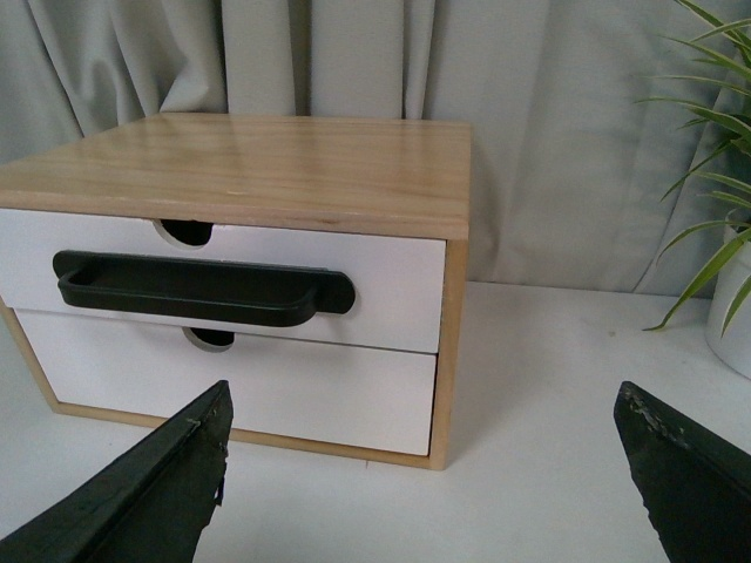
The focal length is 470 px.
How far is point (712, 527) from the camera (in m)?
0.074
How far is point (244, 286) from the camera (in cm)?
28.6
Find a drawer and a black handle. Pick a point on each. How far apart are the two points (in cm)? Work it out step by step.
Drawer: pixel (393, 287), depth ≈ 27.8 cm
Black handle: pixel (201, 287), depth ≈ 28.8 cm
Offset in the image plane ≈ 11.8 cm
Depth offset = 28.8 - 27.8 = 1.0 cm
Straight-line distance = √(offset in the image plane² + depth offset²) = √(11.8² + 1.0²) = 11.8 cm
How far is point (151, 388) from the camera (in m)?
0.372
